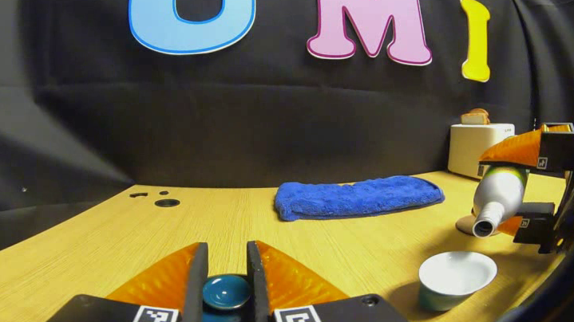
1. camera to the dark blue teacup lid seen at (227, 296) longer than camera to the folded blue towel seen at (357, 198)?
no
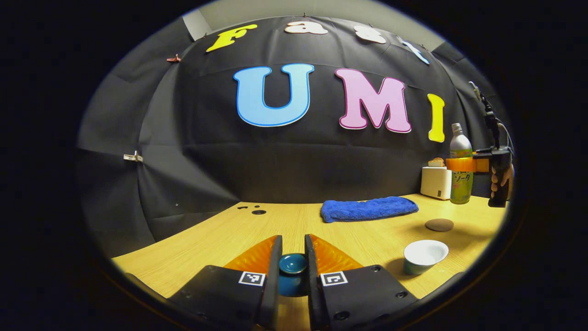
2. camera to the lid seen at (293, 264) longer than camera to point (219, 205)?
no
